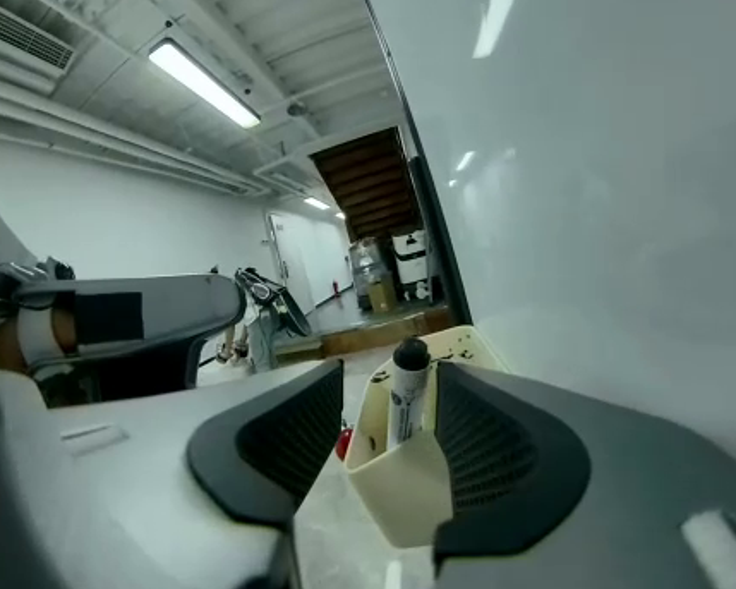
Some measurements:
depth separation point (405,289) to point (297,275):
0.9 m
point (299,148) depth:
2.7 m
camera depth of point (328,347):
3.2 m
